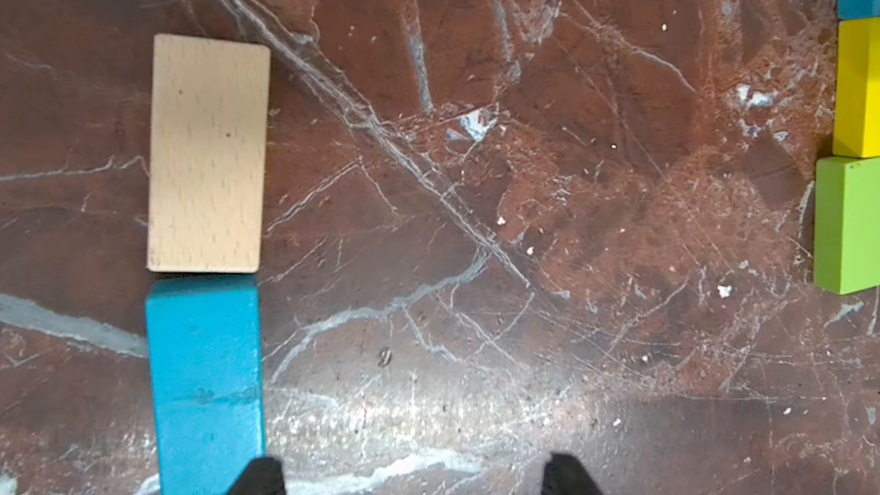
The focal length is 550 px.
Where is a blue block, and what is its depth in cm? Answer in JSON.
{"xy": [206, 361], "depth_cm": 15.6}
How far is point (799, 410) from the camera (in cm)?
23.9
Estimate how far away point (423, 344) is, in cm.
18.9
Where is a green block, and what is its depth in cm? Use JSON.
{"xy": [853, 179], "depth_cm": 21.4}
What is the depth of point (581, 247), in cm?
20.1
